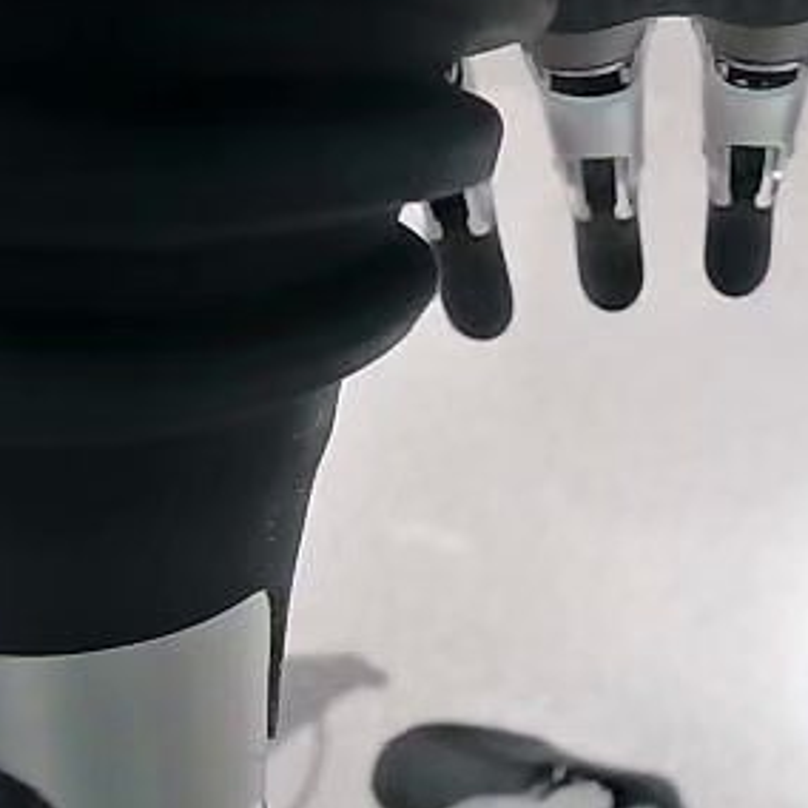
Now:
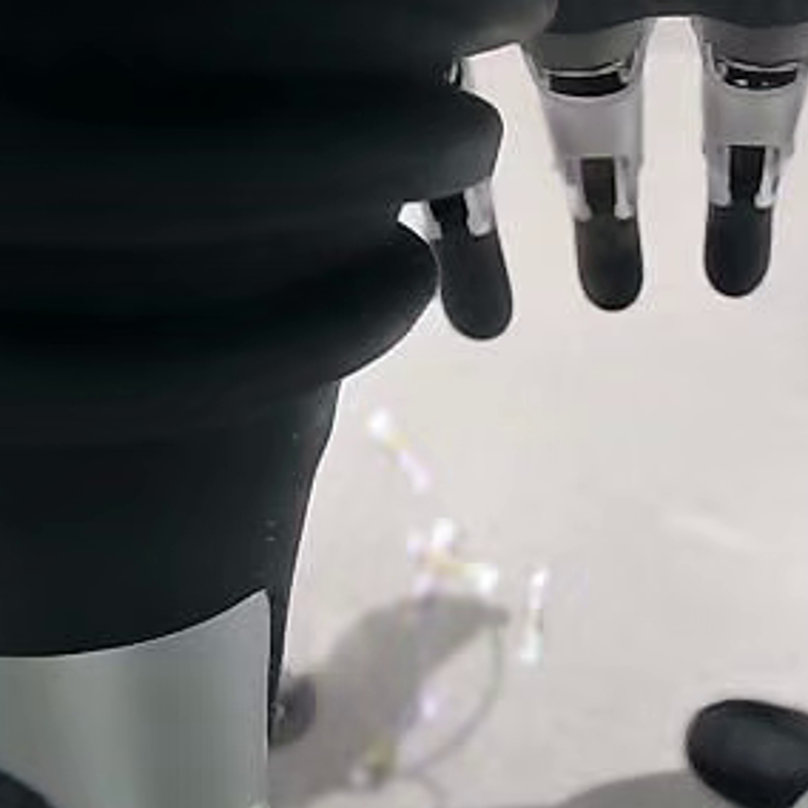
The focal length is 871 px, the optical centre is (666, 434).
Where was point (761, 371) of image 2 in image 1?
[469, 395]
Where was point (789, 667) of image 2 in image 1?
[496, 690]
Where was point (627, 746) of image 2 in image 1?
[326, 791]
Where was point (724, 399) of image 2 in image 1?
[431, 424]
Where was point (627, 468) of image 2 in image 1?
[330, 498]
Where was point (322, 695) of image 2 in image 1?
out of view
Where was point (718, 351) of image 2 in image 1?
[426, 376]
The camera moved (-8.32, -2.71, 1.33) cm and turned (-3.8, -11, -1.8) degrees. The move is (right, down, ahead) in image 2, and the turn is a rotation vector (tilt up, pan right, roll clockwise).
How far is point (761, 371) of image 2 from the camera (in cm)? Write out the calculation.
In image 1: (469, 395)
Lens distortion: small
Without the rotation = (469, 395) rotated by (3.8, 11, 1.8) degrees = (641, 335)
Disparity in x = 641 − 761 = -120 px
Pixels from centre = 641 − 666 = -25 px
Depth = (focal length × move right − pixels from centre × move ahead) / disparity = (871 × (-8.32) − (-25) × 1.33) / (-120) = (-7246.72 − (-33.25)) / (-120) = -7213.47 / (-120) = 60.1 cm
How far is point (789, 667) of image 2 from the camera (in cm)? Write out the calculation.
In image 1: (496, 690)
Lens distortion: small
Without the rotation = (496, 690) rotated by (3.8, 11, 1.8) degrees = (660, 621)
Disparity in x = 660 − 789 = -129 px
Pixels from centre = 660 − 666 = -6 px
Depth = (focal length × move right − pixels from centre × move ahead) / disparity = (871 × (-8.32) − (-6) × 1.33) / (-129) = (-7246.72 − (-7.98)) / (-129) = -7238.74 / (-129) = 56.1 cm
